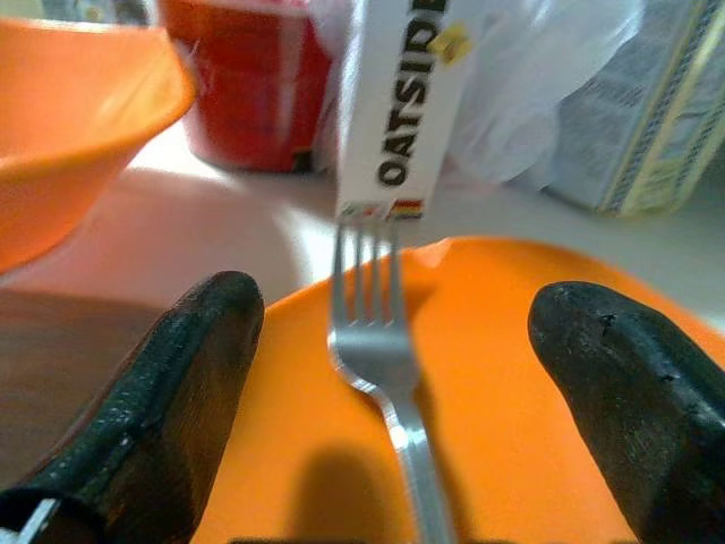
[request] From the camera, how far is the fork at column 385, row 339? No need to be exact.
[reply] 142 mm
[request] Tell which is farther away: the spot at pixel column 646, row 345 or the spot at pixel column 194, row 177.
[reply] the spot at pixel column 194, row 177
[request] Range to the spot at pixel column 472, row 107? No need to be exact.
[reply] 197 mm
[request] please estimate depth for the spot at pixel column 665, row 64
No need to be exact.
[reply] 206 mm
